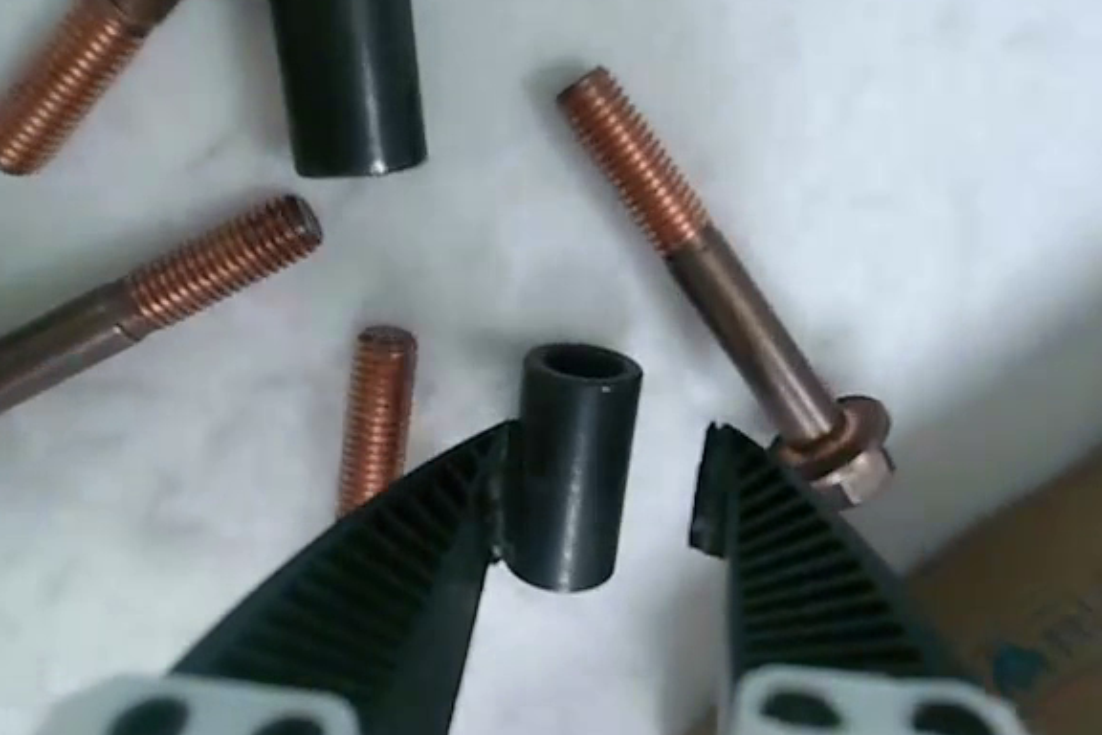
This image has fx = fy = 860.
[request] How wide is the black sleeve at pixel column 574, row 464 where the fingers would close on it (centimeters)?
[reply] Approx. 1.7 centimeters.
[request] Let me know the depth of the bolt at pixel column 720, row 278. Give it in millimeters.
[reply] Approx. 122 millimeters.
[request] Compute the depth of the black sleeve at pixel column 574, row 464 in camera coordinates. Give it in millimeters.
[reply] Approx. 122 millimeters.
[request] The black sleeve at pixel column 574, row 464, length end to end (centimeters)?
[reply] Approx. 3.7 centimeters.
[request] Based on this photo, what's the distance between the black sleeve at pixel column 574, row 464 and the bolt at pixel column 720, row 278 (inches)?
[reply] Approx. 1.3 inches.
